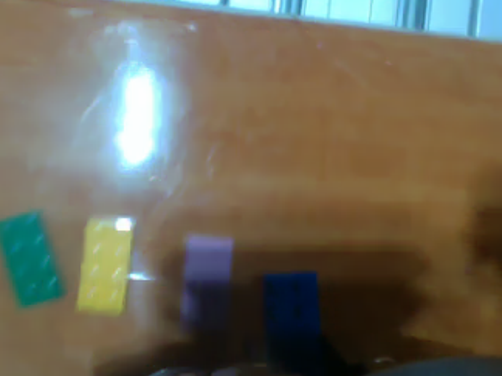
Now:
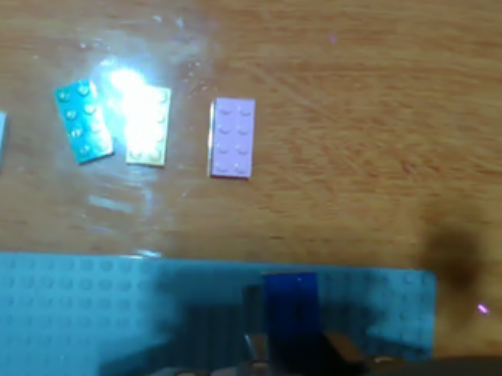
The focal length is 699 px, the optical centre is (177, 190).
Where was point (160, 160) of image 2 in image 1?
[118, 305]
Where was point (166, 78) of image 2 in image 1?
[129, 208]
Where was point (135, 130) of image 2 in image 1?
[90, 269]
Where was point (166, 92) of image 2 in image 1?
[128, 224]
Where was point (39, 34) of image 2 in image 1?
out of view
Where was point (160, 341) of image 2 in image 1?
out of view
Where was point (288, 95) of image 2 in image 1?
[271, 233]
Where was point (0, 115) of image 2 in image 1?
out of view
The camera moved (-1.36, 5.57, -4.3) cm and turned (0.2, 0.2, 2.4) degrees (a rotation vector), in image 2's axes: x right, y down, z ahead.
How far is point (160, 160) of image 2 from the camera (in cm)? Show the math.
Same point in image 1: (118, 305)
Lens distortion: small
Corrected for the turn = (118, 305) rotated by (-0.2, -0.2, -2.4) degrees = (120, 310)
Disparity in y = 310 - 160 = 150 px
Pixels from centre = 310 - 190 = 120 px
Depth = (focal length × move down - pixels from centre × move ahead) / disparity = (699 × 5.57 - 120 × (-4.3)) / 150 = (3893.43 - (-516)) / 150 = 4409.43 / 150 = 29.4 cm
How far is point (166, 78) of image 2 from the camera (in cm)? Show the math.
Same point in image 1: (129, 208)
Lens distortion: small
Corrected for the turn = (129, 208) rotated by (-0.2, -0.2, -2.4) degrees = (127, 212)
Disparity in y = 212 - 78 = 134 px
Pixels from centre = 212 - 190 = 22 px
Depth = (focal length × move down - pixels from centre × move ahead) / disparity = (699 × 5.57 - 22 × (-4.3)) / 134 = (3893.43 - (-94.6)) / 134 = 3988.03 / 134 = 29.8 cm
